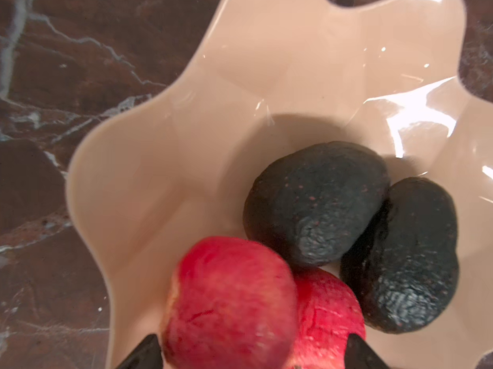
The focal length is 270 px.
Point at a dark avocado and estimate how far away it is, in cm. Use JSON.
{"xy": [315, 196], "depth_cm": 12.3}
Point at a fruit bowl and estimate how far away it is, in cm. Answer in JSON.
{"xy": [302, 71], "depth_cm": 14.4}
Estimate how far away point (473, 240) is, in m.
0.179
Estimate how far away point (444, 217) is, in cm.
14.7
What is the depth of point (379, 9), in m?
0.131
